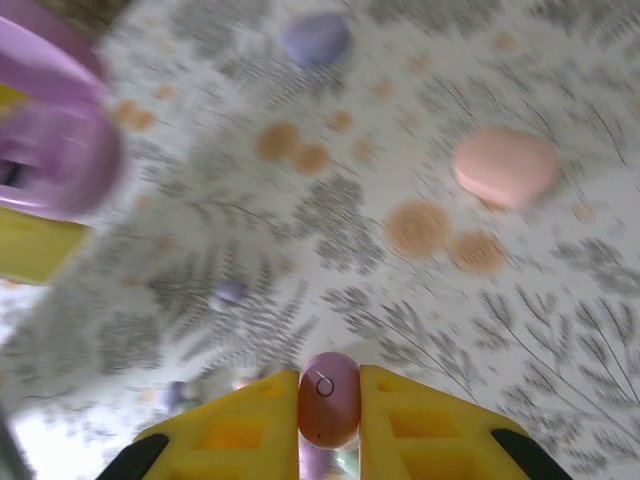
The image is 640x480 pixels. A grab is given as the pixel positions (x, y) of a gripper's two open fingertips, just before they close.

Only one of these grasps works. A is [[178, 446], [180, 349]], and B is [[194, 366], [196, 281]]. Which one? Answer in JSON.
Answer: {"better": "A", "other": "misses"}

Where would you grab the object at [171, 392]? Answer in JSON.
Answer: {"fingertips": [[179, 426], [188, 365]]}

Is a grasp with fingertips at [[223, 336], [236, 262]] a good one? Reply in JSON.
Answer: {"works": true}

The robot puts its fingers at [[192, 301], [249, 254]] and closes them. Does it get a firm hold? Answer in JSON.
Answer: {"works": false, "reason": "misses"}

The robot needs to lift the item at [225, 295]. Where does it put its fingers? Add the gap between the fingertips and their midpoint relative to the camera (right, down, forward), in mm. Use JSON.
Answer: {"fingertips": [[223, 274], [236, 318]], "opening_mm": 37, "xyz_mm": [-69, 41, 289]}

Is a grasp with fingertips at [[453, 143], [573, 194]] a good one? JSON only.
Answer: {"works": true}

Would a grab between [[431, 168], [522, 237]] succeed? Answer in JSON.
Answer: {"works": false, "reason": "slips"}

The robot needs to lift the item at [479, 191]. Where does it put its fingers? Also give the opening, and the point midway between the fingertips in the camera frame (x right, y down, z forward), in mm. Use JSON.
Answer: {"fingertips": [[462, 217], [532, 129]], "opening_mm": 75, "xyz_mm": [112, -43, 249]}

